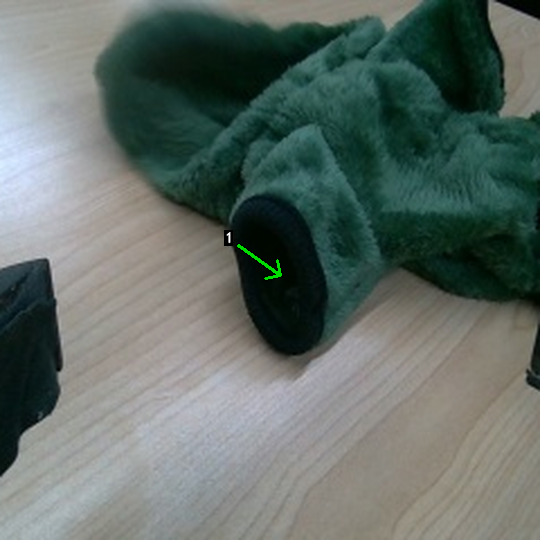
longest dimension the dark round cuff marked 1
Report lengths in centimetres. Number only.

5.4

